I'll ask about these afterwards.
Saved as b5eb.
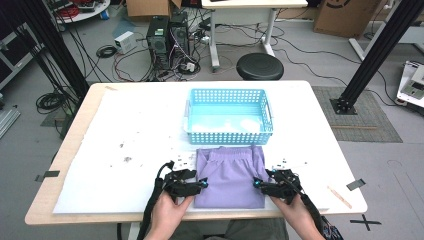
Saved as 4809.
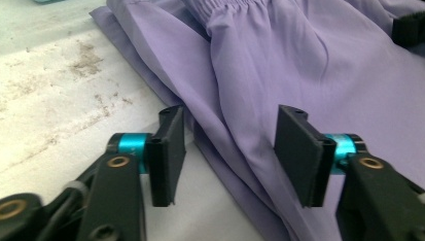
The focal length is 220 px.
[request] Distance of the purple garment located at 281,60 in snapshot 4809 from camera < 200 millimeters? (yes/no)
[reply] Yes.
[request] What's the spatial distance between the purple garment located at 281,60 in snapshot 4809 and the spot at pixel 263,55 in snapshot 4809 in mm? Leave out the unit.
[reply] 13
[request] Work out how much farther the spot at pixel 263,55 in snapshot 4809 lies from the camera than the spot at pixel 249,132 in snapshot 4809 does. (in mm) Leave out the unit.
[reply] 25
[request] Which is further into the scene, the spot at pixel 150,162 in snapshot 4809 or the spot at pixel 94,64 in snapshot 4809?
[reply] spot at pixel 94,64 in snapshot 4809
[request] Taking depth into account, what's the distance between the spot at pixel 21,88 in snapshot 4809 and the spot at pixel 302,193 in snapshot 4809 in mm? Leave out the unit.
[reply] 133
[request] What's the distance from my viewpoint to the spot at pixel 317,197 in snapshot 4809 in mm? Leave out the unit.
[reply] 75
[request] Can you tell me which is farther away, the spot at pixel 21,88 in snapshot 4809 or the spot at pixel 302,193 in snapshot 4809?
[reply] spot at pixel 21,88 in snapshot 4809
